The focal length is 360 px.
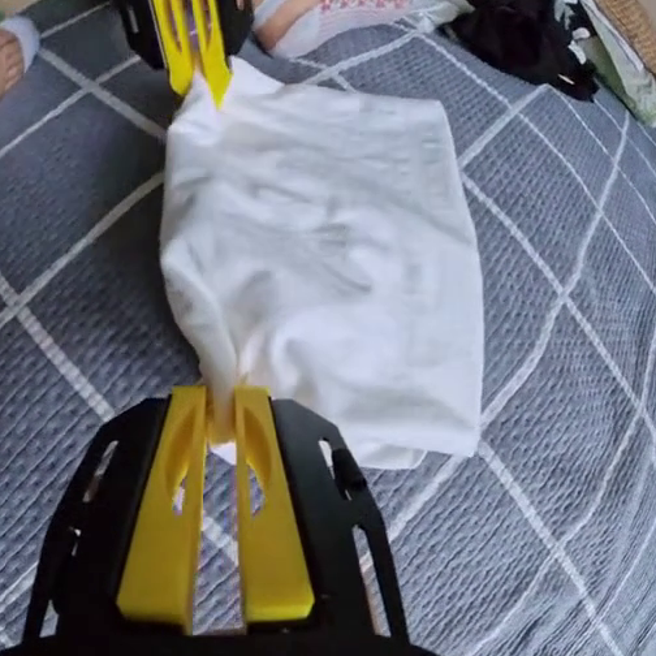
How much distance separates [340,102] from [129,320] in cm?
31.2

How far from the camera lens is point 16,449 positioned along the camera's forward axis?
0.220 meters

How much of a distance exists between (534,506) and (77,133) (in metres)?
0.656

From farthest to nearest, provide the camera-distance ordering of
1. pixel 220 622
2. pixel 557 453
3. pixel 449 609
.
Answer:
pixel 557 453, pixel 449 609, pixel 220 622

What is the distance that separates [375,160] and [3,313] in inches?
15.35

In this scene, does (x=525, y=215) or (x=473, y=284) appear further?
(x=525, y=215)

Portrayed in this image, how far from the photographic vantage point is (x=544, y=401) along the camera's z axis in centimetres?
37.8

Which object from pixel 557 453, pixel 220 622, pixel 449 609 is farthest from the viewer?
pixel 557 453

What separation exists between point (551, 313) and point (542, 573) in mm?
298

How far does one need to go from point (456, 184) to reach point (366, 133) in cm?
10.5

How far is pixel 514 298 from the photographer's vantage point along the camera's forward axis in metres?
0.395

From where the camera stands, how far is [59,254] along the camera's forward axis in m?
0.282

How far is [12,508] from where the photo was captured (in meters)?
0.204

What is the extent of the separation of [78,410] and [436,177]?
0.407 m

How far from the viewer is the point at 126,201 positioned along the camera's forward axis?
1.027 ft

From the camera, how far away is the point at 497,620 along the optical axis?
0.306m

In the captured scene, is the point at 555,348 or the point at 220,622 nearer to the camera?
the point at 220,622

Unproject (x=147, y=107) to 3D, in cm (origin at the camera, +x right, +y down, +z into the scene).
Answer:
(-18.7, -26.3, 35.0)

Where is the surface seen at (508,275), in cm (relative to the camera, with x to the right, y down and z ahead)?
(20.5, -6.4, 40.0)

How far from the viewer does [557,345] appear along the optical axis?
1.310 feet

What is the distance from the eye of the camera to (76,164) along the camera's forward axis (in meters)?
0.313

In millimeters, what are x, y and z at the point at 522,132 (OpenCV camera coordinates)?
(303, -297, 488)

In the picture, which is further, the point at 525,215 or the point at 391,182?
the point at 525,215
